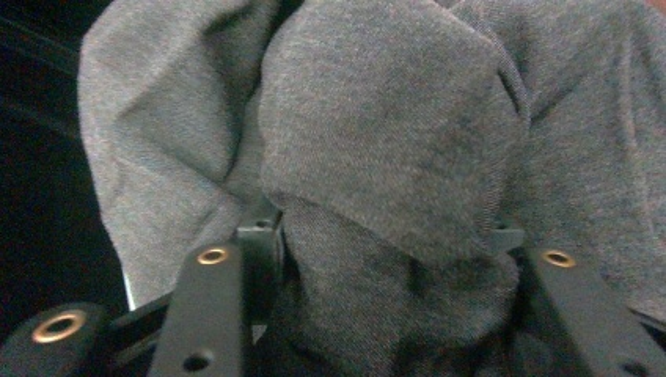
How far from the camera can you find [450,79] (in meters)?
0.075

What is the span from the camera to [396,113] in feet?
0.247

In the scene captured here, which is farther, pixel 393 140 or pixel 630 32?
pixel 630 32

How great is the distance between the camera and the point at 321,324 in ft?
0.256

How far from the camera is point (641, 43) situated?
4.88 inches

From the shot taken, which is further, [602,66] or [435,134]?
[602,66]

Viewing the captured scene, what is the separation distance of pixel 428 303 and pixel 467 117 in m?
0.042

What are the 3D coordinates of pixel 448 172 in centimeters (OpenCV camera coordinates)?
(2.5, -0.4, 7.4)

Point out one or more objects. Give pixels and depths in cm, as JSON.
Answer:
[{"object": "grey cloth", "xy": [393, 157], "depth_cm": 7.5}]

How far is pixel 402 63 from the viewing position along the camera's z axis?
0.076m

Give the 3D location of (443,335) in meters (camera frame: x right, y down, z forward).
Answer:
(0.024, 0.032, 0.073)

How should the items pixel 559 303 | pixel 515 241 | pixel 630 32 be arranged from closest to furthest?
pixel 559 303 → pixel 515 241 → pixel 630 32

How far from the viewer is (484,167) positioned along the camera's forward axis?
0.076 m

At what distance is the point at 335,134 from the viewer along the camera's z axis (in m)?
0.077

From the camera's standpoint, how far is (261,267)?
0.275ft

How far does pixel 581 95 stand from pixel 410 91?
10.1 cm

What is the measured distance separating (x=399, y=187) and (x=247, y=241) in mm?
39

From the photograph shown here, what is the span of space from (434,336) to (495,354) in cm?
1.6
